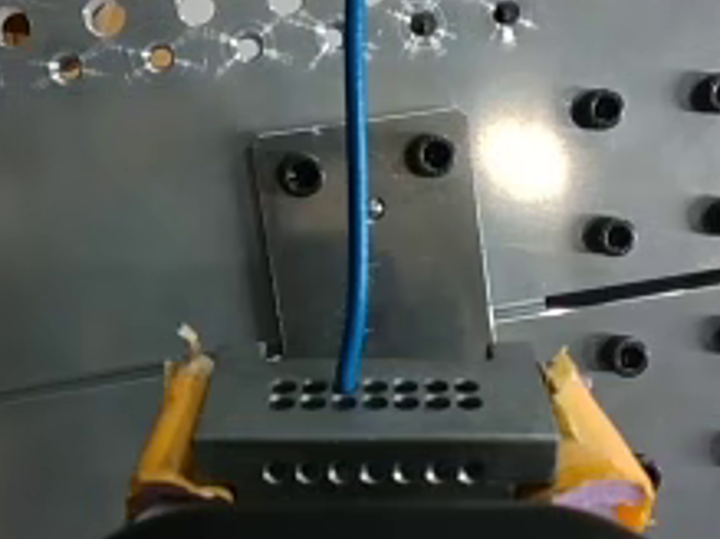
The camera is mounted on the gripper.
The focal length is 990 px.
viewer distance to the small black plate seen at (406, 271)	0.228 metres.
the small black plate seen at (406, 271) ↔ the spot at (550, 41) distance	0.064 metres.
distance camera to the spot at (550, 41)	0.231 metres.
the spot at (386, 188) depth estimate	0.225 metres.
Distance (the spot at (425, 281), the spot at (386, 188))	0.023 metres.
the spot at (688, 307) camera distance	0.244 metres.
the spot at (550, 307) depth	0.241 metres.
